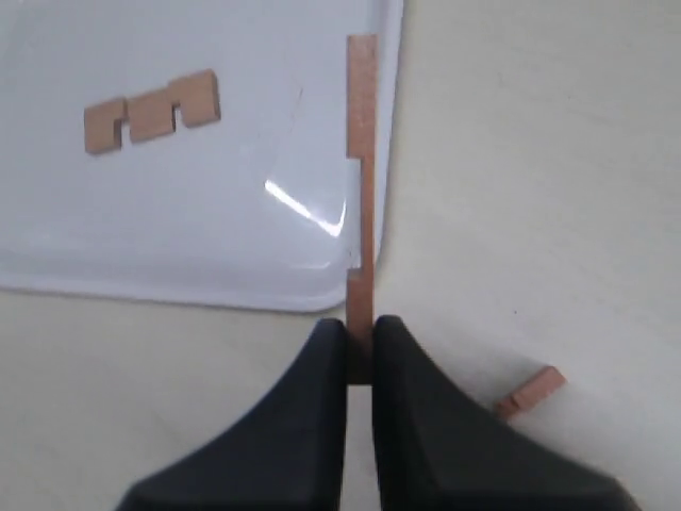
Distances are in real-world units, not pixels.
So how far is the spot at (93, 126) from the spot at (471, 332)? 22.5cm.
In terms of depth, which comes first from the camera: the spot at (415, 166) or the spot at (313, 474)? The spot at (313, 474).
For this image, determine the depth of the spot at (471, 332). 21.5cm.
How far does the camera sit from the spot at (112, 170)? 28.2cm.
How far does the spot at (493, 104) lie from the point of view of this shot? 23.5cm.
What's the depth of the spot at (148, 421) in this frame? 24.5cm.
Estimate depth: the spot at (93, 126). 28.8cm.
